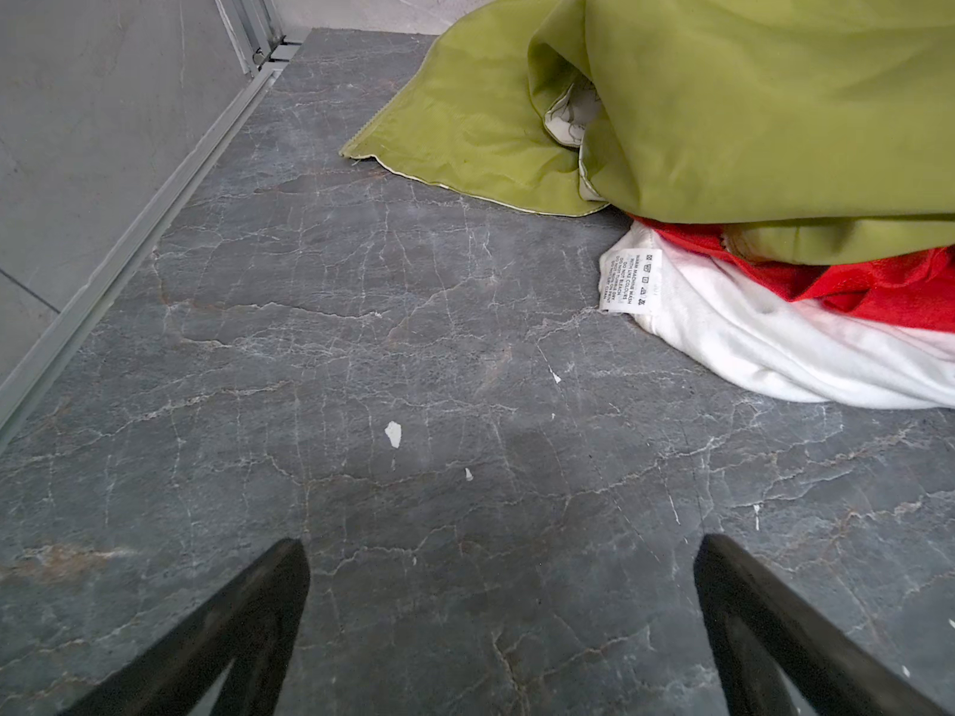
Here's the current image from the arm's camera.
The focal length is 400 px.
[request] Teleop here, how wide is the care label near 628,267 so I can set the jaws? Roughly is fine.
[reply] ~0.03 meters
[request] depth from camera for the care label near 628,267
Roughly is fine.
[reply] ~0.19 meters
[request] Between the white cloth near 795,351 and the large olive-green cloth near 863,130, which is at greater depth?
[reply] The white cloth
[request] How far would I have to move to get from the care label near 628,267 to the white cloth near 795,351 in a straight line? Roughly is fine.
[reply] ~0.07 meters
